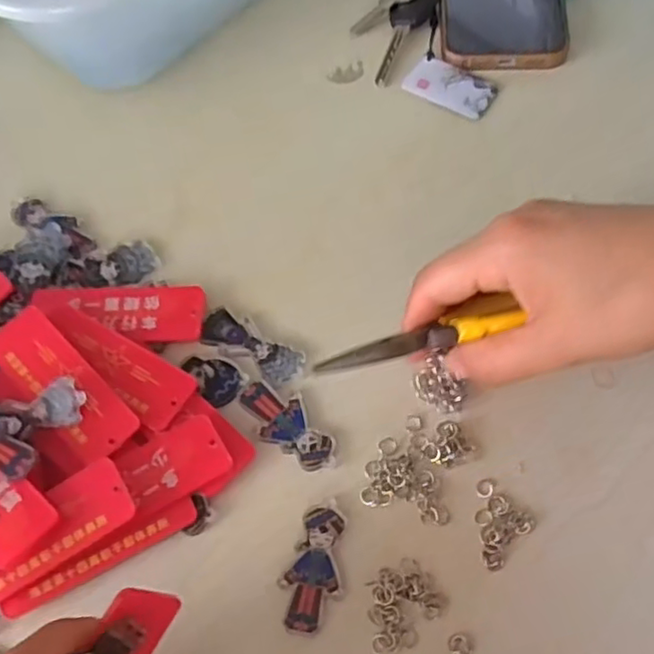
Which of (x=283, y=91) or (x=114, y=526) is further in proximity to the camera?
(x=283, y=91)

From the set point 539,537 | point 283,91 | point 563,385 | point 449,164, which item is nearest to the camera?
point 539,537

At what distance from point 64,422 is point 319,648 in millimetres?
146

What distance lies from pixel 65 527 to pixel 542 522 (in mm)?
196

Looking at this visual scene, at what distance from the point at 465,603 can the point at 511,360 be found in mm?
99

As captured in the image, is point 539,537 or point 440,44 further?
point 440,44

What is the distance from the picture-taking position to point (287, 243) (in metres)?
0.345

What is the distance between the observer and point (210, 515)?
0.895 feet

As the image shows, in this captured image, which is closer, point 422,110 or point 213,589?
point 213,589

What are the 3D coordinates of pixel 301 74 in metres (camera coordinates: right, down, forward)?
(-0.014, -0.146, 0.403)

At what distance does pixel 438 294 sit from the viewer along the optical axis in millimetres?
255

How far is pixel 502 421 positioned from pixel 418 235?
108mm

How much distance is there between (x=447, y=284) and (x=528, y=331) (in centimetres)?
3.7

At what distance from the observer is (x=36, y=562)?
258mm

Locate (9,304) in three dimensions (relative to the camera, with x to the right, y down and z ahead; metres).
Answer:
(-0.154, -0.009, 0.331)

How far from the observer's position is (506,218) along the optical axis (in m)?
0.235

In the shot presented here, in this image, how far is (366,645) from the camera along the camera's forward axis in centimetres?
24.1

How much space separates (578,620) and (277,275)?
0.210 m

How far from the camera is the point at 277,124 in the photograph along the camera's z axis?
1.263 feet

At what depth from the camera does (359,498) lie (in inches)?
10.66

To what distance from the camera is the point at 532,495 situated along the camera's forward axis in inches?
10.42

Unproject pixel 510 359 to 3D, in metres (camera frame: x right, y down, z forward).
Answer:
(0.069, 0.012, 0.240)

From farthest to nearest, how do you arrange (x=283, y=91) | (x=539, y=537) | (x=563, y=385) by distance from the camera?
(x=283, y=91), (x=563, y=385), (x=539, y=537)
